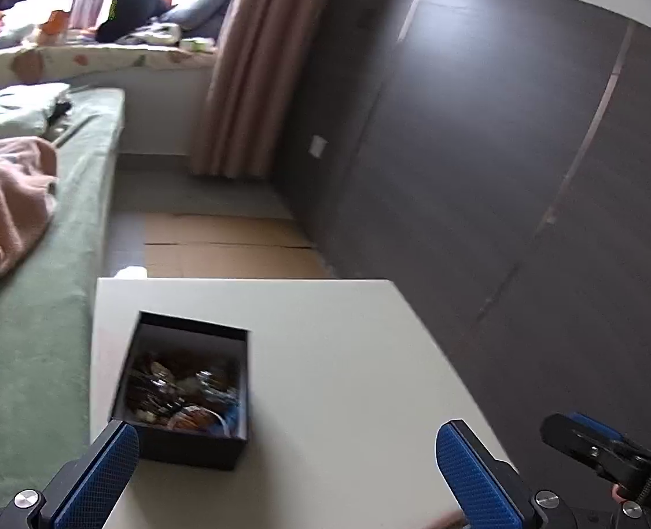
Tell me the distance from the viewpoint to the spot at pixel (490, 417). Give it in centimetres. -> 72.7 cm.
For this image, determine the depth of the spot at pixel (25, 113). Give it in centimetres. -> 53.2 cm.
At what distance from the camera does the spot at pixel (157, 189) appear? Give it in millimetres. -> 1480 mm.
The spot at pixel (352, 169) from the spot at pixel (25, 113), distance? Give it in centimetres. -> 104.3 cm.
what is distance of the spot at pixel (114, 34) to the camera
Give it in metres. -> 1.266 m.
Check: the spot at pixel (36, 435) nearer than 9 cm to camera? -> No.
